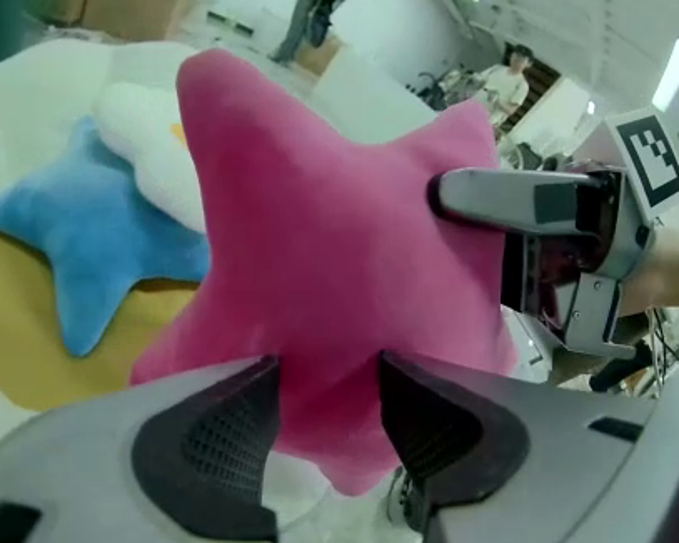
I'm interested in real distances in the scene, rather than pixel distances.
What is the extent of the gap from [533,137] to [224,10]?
5421 mm

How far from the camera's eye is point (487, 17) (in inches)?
112.71

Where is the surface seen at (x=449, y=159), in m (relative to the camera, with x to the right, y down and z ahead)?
(0.064, -0.062, 0.129)

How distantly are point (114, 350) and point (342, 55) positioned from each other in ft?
9.059

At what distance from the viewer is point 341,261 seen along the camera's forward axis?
0.338 ft

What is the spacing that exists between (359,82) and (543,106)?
11.683ft

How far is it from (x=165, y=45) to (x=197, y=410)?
26.76 inches

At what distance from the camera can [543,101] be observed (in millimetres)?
2924

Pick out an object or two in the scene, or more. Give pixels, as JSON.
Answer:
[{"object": "pink star pillow", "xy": [314, 221]}]

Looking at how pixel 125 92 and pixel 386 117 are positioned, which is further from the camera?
pixel 386 117

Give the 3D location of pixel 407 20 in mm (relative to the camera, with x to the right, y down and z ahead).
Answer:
(1384, -4576, 3253)

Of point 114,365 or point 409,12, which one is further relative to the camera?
point 409,12

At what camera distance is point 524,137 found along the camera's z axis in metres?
3.443

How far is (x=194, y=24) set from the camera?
5.398ft

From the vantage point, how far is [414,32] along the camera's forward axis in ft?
11.507

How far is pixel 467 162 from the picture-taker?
5.18 inches

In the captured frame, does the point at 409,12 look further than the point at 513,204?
Yes

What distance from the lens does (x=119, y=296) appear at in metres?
0.244
